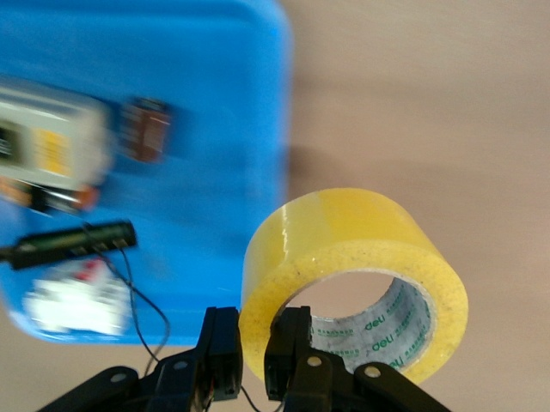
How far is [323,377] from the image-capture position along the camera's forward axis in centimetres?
9.4

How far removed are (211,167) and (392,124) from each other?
152 mm

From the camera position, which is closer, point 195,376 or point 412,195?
point 195,376

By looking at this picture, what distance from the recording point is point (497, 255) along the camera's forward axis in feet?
1.095

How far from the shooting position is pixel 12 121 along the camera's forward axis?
21.2 centimetres

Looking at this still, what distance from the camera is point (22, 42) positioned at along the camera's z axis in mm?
234

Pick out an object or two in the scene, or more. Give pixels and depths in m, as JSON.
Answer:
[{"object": "black strip", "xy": [73, 243], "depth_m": 0.253}, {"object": "blue tray", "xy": [216, 103], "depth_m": 0.256}, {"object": "tape", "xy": [361, 258], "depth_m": 0.114}]

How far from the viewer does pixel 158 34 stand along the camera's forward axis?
0.760 ft

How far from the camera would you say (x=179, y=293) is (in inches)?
14.01

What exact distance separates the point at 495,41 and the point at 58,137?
31.0 cm

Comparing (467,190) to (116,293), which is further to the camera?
(116,293)

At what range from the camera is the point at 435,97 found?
255mm

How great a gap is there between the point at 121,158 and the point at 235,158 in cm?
9.6

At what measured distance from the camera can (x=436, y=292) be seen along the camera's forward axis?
120 mm

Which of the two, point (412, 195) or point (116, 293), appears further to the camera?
point (116, 293)

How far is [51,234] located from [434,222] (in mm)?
326

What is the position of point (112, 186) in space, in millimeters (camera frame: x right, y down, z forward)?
(-146, -20, 292)

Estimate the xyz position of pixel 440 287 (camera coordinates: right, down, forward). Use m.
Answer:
(0.059, 0.028, 0.119)
